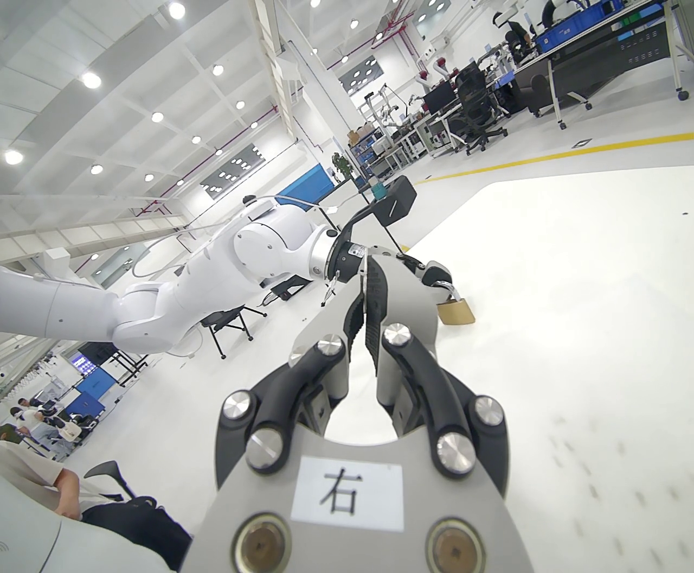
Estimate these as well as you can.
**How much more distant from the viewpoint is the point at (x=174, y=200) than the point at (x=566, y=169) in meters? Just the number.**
3.62

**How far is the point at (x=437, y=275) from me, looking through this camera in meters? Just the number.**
0.33

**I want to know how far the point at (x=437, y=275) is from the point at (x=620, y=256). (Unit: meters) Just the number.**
0.18

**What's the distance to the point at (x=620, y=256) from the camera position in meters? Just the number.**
0.25

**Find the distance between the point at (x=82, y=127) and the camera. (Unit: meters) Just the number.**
2.88

